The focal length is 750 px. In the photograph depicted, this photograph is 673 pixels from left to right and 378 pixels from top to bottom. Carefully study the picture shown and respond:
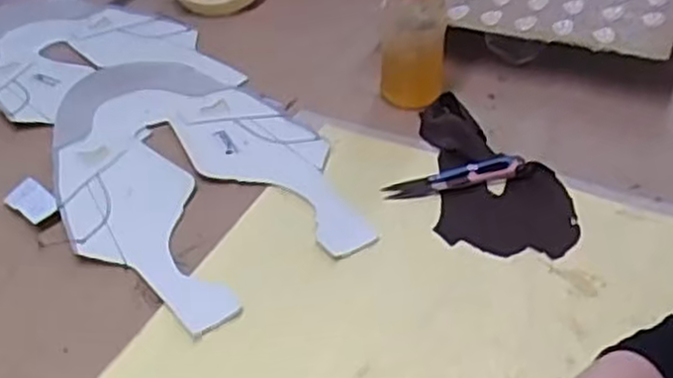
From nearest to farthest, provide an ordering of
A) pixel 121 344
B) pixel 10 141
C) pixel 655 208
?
pixel 121 344 < pixel 655 208 < pixel 10 141

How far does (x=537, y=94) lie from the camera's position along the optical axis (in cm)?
62.3

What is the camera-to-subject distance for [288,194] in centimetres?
53.4

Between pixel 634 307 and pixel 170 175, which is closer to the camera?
pixel 634 307

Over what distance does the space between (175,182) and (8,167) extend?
0.133m

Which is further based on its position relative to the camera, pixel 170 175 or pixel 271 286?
pixel 170 175

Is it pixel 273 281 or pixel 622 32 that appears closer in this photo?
pixel 273 281

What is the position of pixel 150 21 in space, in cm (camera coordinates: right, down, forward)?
(-18.5, -16.5, 72.6)

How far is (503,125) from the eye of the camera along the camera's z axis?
1.961 feet

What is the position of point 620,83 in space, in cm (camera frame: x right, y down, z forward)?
(23.0, -8.6, 63.8)

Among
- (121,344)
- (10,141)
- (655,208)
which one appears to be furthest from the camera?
(10,141)

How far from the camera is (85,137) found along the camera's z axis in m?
0.570

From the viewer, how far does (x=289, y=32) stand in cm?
75.3

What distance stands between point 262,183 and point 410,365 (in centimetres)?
18.8

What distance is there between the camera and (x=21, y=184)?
0.526 metres

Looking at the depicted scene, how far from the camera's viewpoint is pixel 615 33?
2.030 ft

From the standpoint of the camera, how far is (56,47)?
70.3 cm

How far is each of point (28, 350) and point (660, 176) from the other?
0.441 meters

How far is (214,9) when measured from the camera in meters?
0.739

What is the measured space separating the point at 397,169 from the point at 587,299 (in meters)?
0.161

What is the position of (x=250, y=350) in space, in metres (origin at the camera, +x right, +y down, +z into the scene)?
(-0.051, 0.094, 0.432)

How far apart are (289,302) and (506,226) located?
15.5 cm

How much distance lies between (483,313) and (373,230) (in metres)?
0.093
